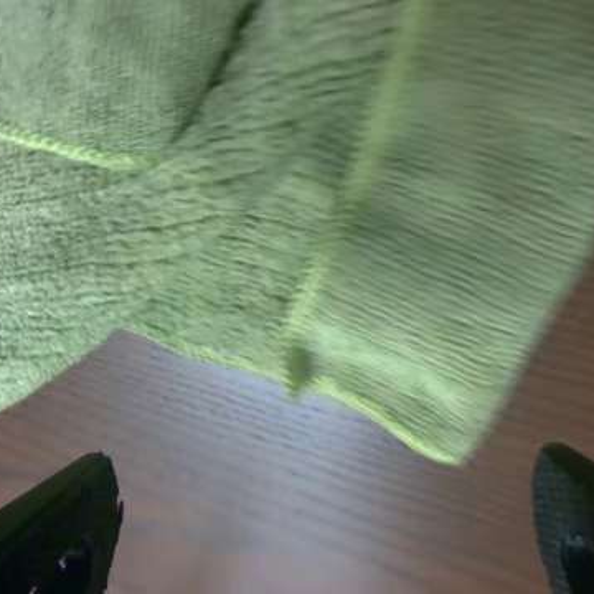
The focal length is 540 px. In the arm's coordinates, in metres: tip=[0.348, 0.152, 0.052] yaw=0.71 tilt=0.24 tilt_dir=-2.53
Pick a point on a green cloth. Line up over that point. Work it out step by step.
Green cloth: pixel (297, 183)
Going straight down, the gripper lands at: (364, 341)
Offset right in the image ≈ -0.019 m
Offset up in the image ≈ 0.041 m
Image right, in the arm's axes = (cos(yaw), sin(yaw)) = (cos(0.71), sin(0.71)) = (0.758, 0.652)
Image up, in the arm's axes = (-sin(yaw), cos(yaw)) = (-0.652, 0.758)
Move = offset right × image right + offset up × image up = -0.019 × (0.758, 0.652) + 0.041 × (-0.652, 0.758) = (-0.041, 0.019) m
New position = tip + move = (0.348, 0.152) + (-0.041, 0.019) = (0.307, 0.171) m
Length of the move = √((-0.041)² + 0.019²) = 0.045 m
Lined up to begin with (within 0.02 m)? 0.045 ≥ 0.02, so no
